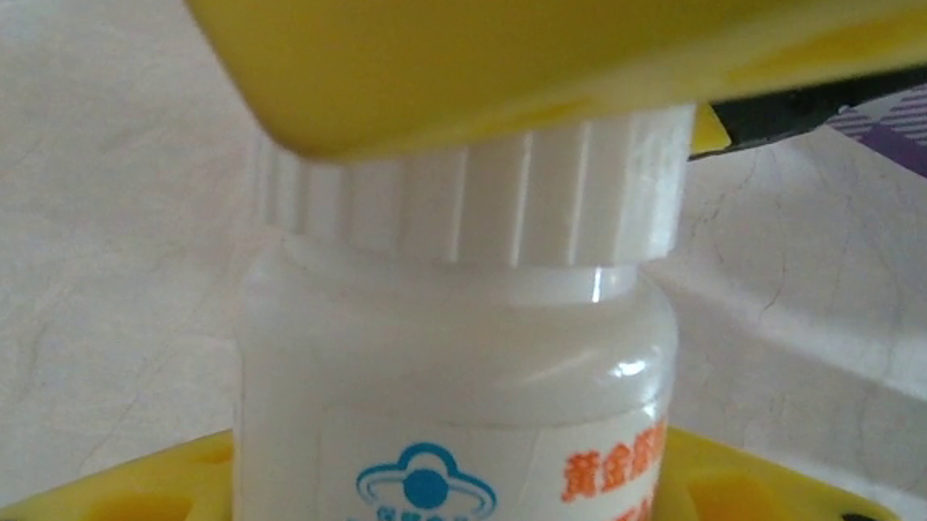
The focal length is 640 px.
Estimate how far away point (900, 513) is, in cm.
35.2
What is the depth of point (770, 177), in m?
0.502
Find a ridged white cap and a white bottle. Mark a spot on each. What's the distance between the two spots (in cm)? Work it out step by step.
Ridged white cap: pixel (586, 193), depth ≈ 5.3 cm
White bottle: pixel (457, 338), depth ≈ 5.4 cm
Gap in the image plane ≈ 1.6 cm
Depth gap = 5.4 - 5.3 = 0.1 cm
Distance = sqrt(gap in the image plane^2 + depth gap^2) = sqrt(1.6^2 + 0.1^2) = 1.6 cm
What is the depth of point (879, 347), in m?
0.420
